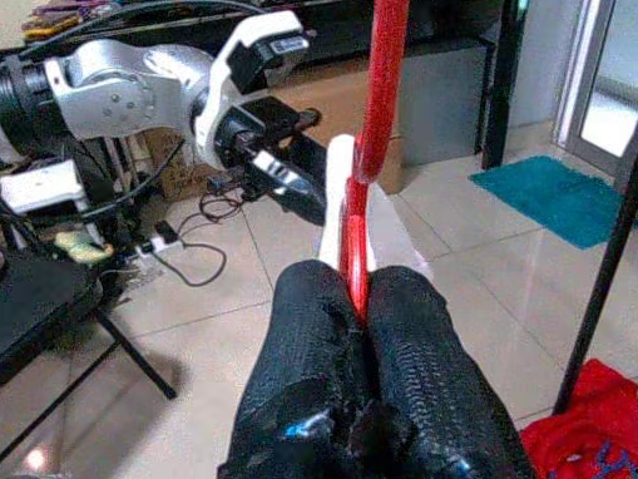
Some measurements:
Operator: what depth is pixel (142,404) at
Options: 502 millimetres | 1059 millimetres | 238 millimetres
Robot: 1059 millimetres
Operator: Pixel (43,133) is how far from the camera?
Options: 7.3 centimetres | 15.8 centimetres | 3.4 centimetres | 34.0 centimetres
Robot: 34.0 centimetres
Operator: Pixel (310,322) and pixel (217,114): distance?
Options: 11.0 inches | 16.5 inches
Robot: 11.0 inches
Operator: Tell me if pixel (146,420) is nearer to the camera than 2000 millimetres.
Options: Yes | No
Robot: Yes
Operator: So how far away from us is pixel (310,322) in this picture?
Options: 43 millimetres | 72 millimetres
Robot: 72 millimetres
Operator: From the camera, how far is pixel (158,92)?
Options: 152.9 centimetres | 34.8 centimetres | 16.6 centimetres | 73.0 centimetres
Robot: 34.8 centimetres
